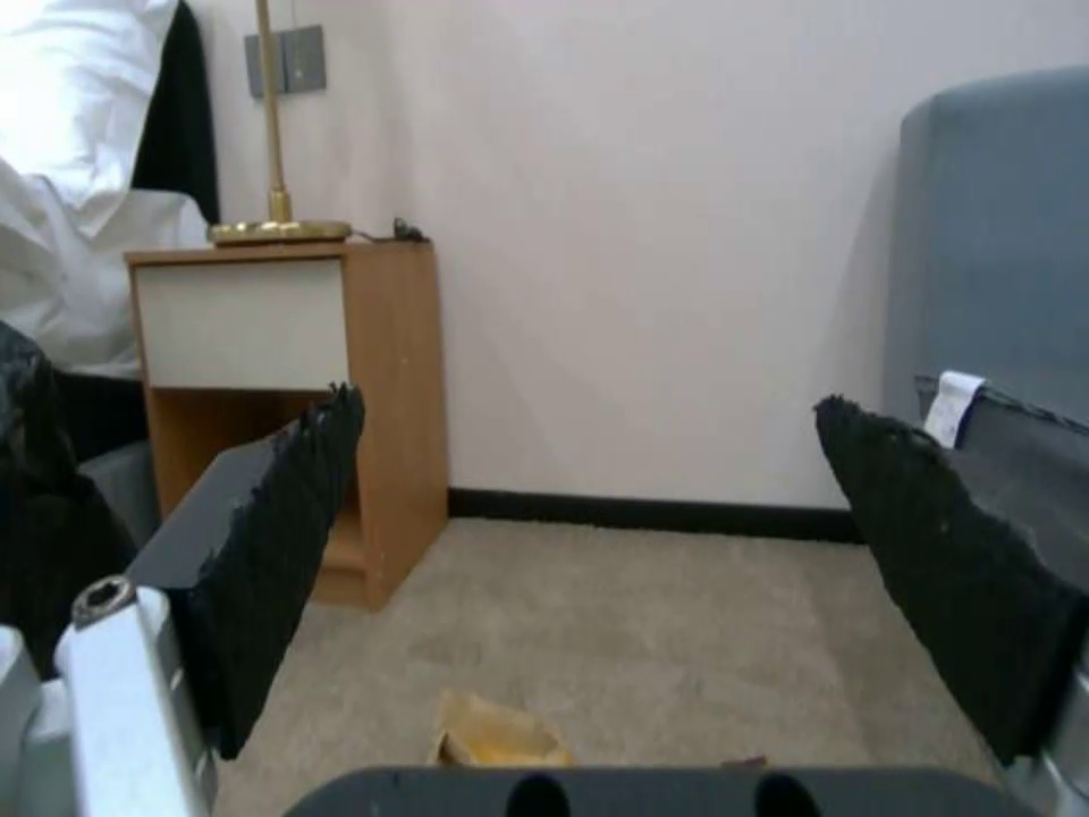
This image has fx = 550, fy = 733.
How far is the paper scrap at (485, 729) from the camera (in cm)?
62.3
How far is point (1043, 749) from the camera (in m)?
0.074
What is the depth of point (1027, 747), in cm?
7.6
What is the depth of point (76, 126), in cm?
92.8
